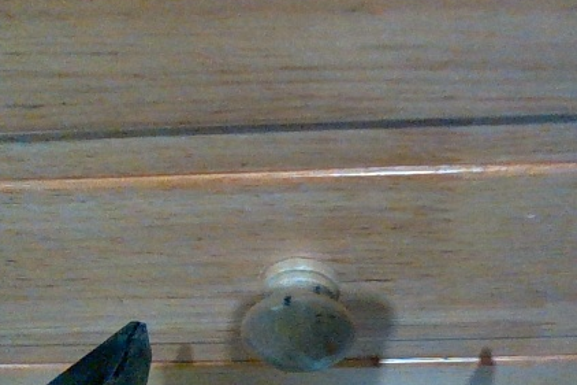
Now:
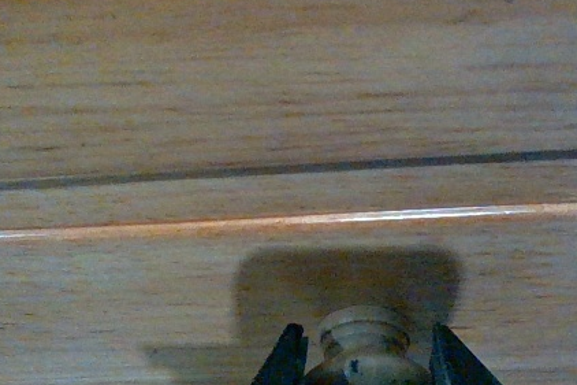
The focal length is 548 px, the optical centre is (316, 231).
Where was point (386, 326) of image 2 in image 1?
moved
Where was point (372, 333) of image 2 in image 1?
moved
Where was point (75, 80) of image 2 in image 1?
moved
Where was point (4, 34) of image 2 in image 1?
moved
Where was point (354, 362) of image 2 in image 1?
moved
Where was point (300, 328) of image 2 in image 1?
on the gripper
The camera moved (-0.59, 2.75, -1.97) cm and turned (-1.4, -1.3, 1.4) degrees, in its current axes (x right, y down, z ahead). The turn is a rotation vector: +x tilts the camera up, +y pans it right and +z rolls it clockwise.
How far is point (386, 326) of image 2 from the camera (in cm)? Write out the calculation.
Match in image 1: it moved, so can't triangulate
Depth by eye ≈ 9.8 cm
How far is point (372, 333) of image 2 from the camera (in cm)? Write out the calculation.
Match in image 1: it moved, so can't triangulate
Depth by eye ≈ 9.6 cm
